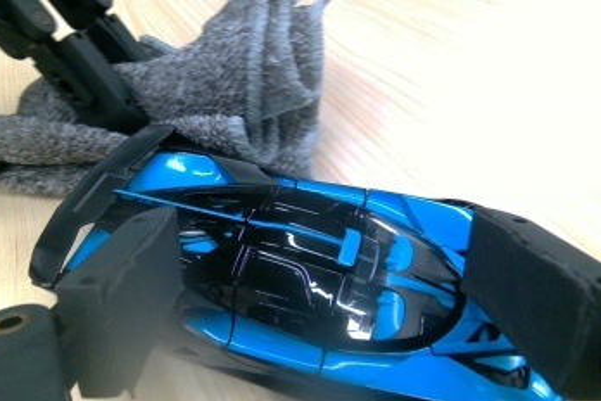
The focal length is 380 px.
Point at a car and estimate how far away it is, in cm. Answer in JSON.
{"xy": [322, 301], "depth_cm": 9.3}
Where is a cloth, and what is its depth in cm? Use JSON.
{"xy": [230, 87], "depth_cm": 13.1}
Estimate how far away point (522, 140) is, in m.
0.166
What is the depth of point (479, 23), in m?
0.235
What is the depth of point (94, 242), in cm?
11.0
